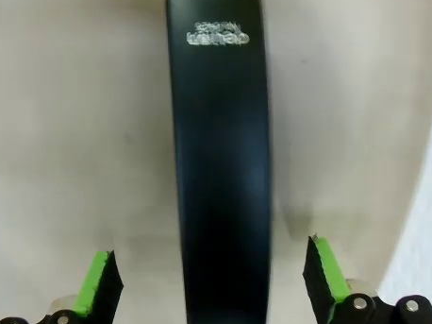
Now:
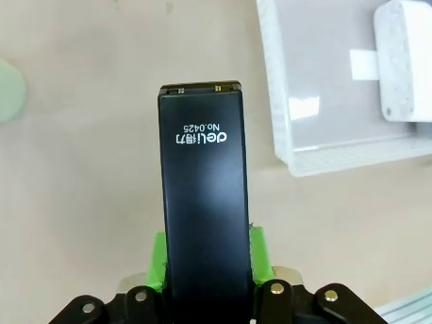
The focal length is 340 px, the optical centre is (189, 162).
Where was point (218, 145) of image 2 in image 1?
moved
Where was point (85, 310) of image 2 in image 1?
on the gripper
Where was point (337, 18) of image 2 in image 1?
out of view
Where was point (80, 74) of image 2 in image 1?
[3, 98]
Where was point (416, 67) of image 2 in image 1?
out of view
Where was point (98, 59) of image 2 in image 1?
[44, 71]
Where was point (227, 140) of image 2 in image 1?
moved
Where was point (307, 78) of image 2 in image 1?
out of view
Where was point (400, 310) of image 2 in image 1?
out of view
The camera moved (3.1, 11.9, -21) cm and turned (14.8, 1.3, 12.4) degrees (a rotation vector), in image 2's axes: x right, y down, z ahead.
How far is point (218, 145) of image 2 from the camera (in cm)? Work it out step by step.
In image 1: it moved, so can't triangulate
Depth: about 11.2 cm
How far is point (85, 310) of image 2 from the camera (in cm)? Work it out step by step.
In image 1: it moves with the camera, so can't triangulate
Depth: about 9.9 cm
